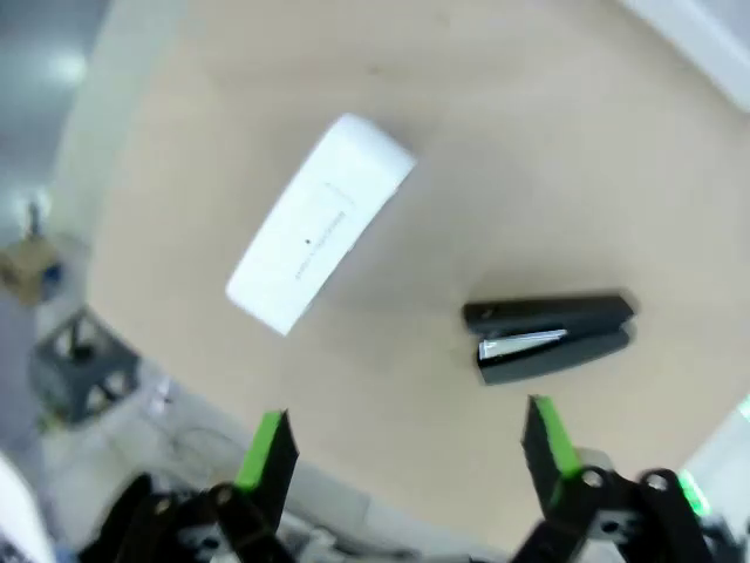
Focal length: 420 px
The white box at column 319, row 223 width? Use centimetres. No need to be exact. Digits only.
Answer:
5
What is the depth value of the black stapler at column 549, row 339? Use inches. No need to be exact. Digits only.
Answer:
11
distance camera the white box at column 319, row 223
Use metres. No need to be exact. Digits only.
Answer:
0.23
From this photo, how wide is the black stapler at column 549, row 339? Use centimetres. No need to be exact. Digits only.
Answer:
5
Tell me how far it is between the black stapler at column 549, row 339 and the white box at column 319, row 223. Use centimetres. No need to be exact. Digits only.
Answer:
17
